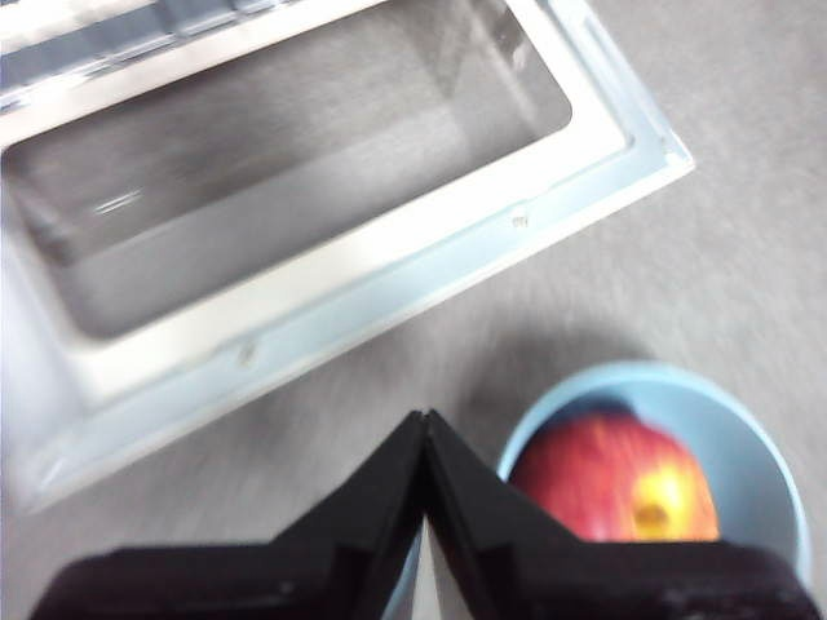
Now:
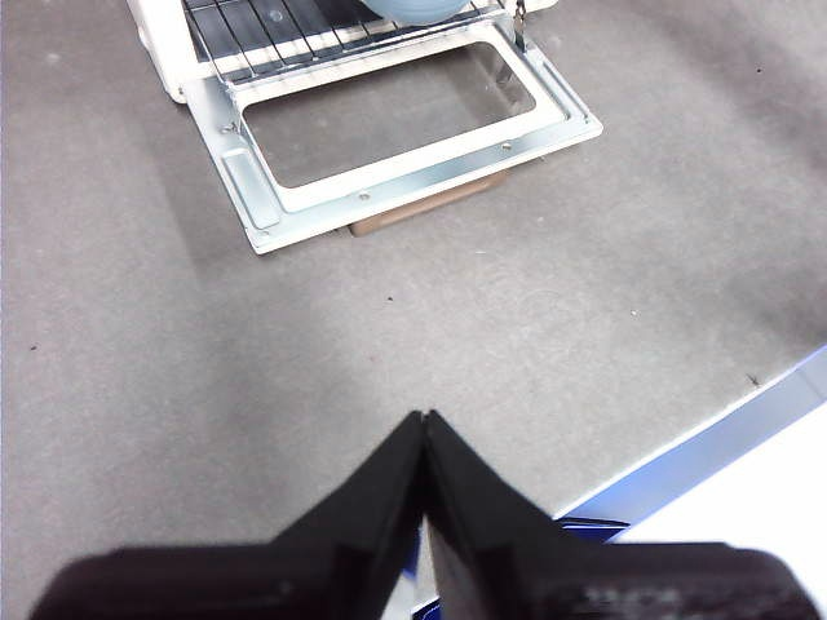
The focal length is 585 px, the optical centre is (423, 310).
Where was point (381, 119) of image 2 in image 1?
[289, 127]
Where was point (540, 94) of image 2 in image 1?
[580, 89]
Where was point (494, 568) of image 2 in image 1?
on the gripper
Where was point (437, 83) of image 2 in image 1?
[388, 45]
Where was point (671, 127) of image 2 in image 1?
[781, 117]
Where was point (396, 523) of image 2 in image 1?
on the gripper
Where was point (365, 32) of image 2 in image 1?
out of view
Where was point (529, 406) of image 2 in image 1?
out of view
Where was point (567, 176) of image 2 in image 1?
[615, 226]
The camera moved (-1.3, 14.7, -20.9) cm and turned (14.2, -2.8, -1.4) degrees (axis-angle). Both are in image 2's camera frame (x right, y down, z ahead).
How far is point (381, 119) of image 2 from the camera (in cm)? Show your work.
In image 1: (289, 127)
Lens distortion: small
With the camera's turn undone = (289, 127) rotated by (-14.2, 2.8, 1.4) degrees = (327, 276)
Parallax in y = 276 - 119 = 157 px
Pixels from centre = 276 - 310 = -34 px
Depth = (focal length · move down - pixels from centre · move ahead) / parallax = (585 · 14.7 - (-34) · (-20.9)) / 157 = (8599.5 - 710.6) / 157 = 7888.9 / 157 = 50.2 cm
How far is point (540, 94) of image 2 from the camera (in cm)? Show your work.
In image 1: (580, 89)
Lens distortion: small
With the camera's turn undone = (580, 89) rotated by (-14.2, 2.8, 1.4) degrees = (604, 245)
Parallax in y = 245 - 94 = 151 px
Pixels from centre = 245 - 310 = -65 px
Depth = (focal length · move down - pixels from centre · move ahead) / parallax = (585 · 14.7 - (-65) · (-20.9)) / 151 = (8599.5 - 1358.5) / 151 = 7241 / 151 = 48.0 cm
